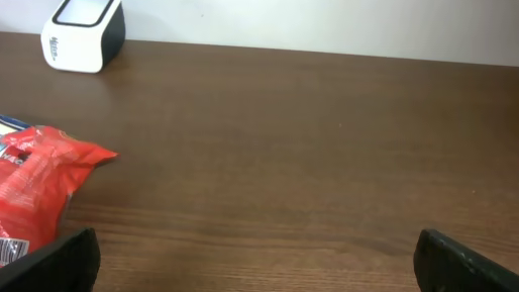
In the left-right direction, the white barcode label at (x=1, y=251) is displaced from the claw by 177 mm to the left.
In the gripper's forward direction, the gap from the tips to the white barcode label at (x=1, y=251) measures 95 mm.
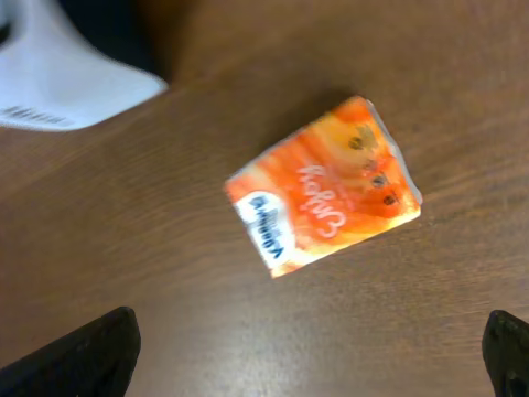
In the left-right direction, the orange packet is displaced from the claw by 6 mm to the right.
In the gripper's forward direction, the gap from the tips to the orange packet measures 65 mm.
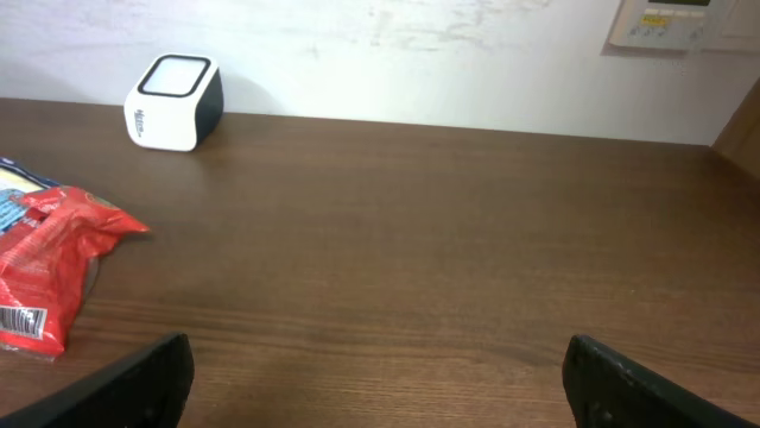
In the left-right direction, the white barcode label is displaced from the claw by 232 mm to the left.
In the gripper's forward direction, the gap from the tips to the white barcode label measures 124 mm.
